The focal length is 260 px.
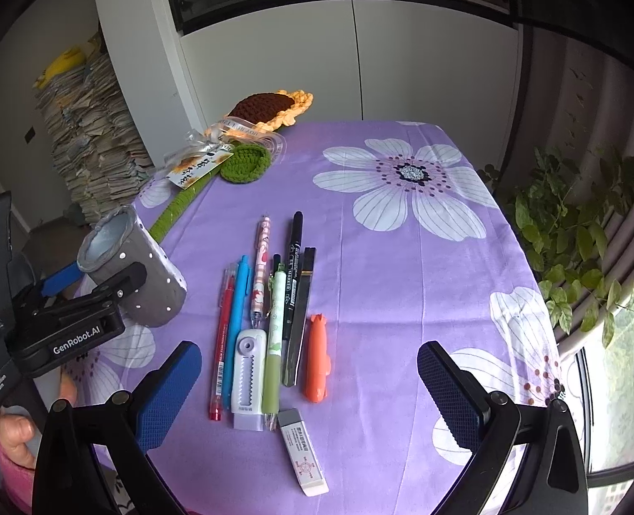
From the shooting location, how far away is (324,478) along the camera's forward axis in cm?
11.9

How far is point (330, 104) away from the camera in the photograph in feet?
2.241

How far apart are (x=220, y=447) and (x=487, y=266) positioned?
0.920 feet

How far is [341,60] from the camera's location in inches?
22.38

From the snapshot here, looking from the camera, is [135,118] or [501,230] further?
[135,118]

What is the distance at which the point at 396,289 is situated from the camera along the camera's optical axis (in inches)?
8.29

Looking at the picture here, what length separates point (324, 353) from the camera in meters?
0.175

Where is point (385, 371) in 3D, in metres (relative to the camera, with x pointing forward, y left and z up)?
(0.167, -0.050, -0.082)

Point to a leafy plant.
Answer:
(570, 233)

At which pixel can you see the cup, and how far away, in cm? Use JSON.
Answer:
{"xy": [154, 275], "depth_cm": 18.2}

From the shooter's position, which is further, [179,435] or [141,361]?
[141,361]

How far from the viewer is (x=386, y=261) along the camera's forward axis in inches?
9.12

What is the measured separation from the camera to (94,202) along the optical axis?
1.062 meters

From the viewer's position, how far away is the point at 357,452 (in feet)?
0.431

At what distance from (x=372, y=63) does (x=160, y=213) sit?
2.188 ft

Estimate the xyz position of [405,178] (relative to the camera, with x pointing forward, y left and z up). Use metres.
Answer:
(0.316, -0.118, 0.105)

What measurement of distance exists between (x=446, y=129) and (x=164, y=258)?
0.853m

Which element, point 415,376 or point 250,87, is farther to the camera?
point 250,87

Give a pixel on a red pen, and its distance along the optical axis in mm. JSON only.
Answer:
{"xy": [222, 341], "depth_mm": 188}

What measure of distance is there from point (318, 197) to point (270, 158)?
0.103 m
